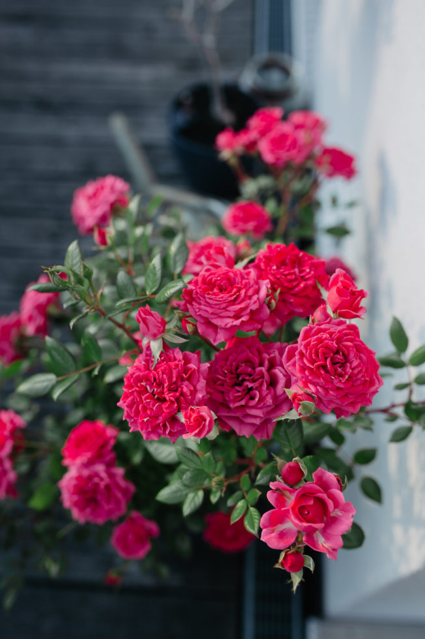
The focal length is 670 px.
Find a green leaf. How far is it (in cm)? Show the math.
Pixel: (153, 275)
Edge pixels: (149, 295), (158, 253)
Size in the image = √((158 − 149)² + (295 − 253)²) = 43 px
Physical size ≈ 3.0 cm
Depth = focal length × physical size / size in the image = 670 × 3.0 / 43 = 46.7 cm
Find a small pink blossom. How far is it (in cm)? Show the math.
Pixel: (308, 514)
Edge pixels: (260, 521), (354, 508)
Size in the image = √((354 − 260)² + (521 − 508)²) = 95 px
Physical size ≈ 5.5 cm
Depth = focal length × physical size / size in the image = 670 × 5.5 / 95 = 38.8 cm
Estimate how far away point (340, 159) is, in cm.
69.5
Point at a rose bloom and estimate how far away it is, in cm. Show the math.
Pixel: (248, 386)
Edge pixels: (247, 435), (251, 338)
Size in the image = √((251 − 247)² + (435 − 338)²) = 97 px
Physical size ≈ 6.2 cm
Depth = focal length × physical size / size in the image = 670 × 6.2 / 97 = 42.8 cm
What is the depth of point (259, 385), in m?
0.423
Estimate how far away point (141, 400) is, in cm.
42.3
